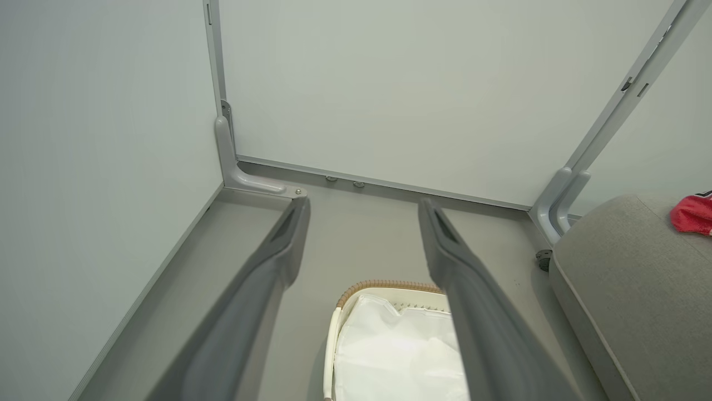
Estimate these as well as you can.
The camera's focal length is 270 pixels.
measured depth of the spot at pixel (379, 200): 87.3 cm
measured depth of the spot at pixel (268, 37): 60.3 cm
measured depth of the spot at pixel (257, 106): 70.3 cm
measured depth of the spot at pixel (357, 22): 57.9 cm
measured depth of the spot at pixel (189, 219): 56.6 cm
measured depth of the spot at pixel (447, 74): 63.7 cm
